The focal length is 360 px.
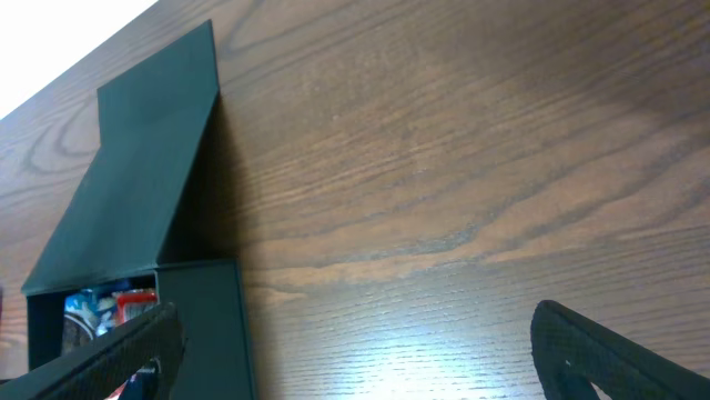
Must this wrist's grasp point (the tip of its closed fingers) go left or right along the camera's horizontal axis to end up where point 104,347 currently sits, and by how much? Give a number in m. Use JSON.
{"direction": "left", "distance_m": 0.050}

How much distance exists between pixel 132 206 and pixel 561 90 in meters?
0.346

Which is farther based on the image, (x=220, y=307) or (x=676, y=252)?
(x=220, y=307)

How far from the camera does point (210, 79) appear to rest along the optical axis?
0.358m

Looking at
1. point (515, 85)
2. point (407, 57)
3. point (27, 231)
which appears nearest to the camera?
point (515, 85)

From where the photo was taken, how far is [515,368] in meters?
0.220

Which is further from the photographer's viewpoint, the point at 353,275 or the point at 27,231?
the point at 27,231

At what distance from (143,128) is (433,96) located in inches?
12.70

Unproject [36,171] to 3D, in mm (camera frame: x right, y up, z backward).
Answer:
(-452, 38, -510)

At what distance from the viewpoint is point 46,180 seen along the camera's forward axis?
495mm

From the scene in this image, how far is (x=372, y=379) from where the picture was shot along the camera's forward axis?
261 mm

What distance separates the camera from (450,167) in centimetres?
24.5

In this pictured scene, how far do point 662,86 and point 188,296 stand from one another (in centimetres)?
33.5

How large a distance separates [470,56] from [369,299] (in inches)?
7.30

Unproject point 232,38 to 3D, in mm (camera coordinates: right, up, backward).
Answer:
(-116, 155, -349)

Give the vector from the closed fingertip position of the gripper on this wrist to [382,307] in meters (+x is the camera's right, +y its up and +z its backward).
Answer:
(0.022, -0.044, -0.167)

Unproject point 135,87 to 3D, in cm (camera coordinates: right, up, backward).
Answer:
(-25.0, 12.9, -41.4)

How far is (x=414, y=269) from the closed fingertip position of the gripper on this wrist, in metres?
0.165

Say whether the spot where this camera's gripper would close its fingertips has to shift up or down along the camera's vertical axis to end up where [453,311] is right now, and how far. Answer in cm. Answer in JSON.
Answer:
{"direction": "down", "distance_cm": 4.1}

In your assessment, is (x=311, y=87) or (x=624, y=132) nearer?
(x=624, y=132)

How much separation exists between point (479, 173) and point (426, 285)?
0.083 m

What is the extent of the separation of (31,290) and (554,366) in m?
0.430

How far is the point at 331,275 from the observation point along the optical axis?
282mm

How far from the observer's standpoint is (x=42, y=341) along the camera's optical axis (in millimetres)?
339

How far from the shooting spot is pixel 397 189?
0.859 feet

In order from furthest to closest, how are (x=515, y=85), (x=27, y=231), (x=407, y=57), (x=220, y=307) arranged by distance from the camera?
(x=27, y=231), (x=220, y=307), (x=407, y=57), (x=515, y=85)

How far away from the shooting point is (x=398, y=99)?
0.266m
